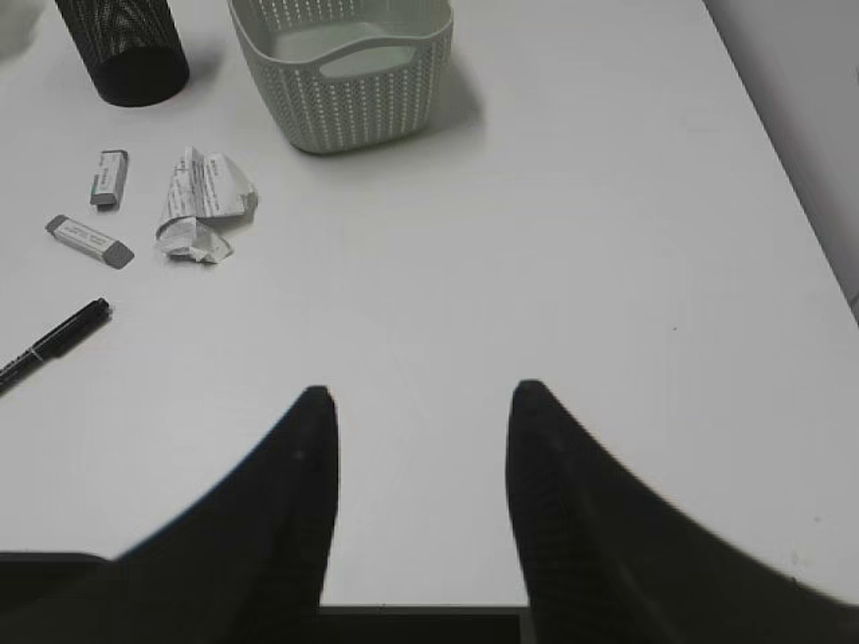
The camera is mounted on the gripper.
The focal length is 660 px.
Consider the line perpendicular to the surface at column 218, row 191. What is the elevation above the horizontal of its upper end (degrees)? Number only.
63

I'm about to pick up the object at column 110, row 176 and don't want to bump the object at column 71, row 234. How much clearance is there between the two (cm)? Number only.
2

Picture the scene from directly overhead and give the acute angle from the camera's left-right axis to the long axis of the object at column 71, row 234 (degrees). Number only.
28

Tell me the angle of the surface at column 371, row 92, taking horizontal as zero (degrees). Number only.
83

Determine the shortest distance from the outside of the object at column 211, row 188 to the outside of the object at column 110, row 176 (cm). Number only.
6

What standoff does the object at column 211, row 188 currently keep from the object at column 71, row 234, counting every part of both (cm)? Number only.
2

